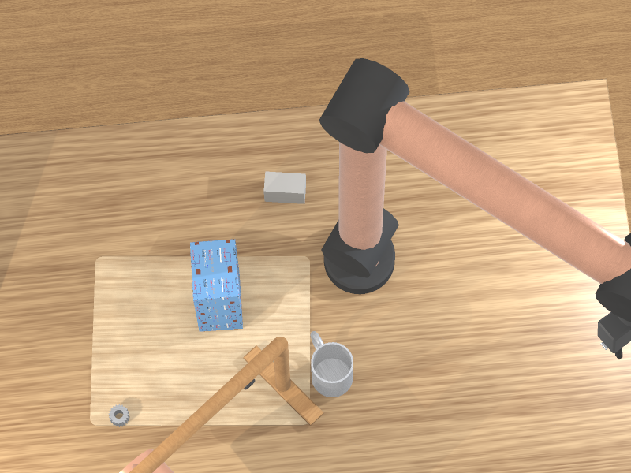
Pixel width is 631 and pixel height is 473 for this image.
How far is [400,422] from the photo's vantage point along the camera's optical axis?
3.694 m

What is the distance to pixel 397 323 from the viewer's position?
3.749 metres

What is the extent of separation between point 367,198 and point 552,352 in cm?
52.1

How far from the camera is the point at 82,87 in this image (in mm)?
4851

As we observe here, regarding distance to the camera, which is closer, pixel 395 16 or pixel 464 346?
pixel 464 346

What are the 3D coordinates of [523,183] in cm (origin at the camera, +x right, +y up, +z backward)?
(29.0, 7.4, -315.1)

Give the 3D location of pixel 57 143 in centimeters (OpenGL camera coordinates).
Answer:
(-44.2, 15.9, -385.9)

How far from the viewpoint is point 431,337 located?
374.1 cm

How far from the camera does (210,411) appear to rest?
343.5 centimetres

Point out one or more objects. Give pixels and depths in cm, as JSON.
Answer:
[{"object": "block", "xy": [285, 188], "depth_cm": 377.5}, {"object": "mug", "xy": [330, 367], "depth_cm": 372.1}]

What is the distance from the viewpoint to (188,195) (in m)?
3.826

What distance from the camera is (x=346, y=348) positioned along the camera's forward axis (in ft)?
11.957

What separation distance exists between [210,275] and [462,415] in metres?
0.481

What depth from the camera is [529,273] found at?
377.6 cm

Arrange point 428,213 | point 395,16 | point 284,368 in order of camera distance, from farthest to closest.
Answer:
point 395,16, point 428,213, point 284,368

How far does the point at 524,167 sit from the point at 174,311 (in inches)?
25.36

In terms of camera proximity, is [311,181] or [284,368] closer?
[284,368]

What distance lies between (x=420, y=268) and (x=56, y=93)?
1.343 meters
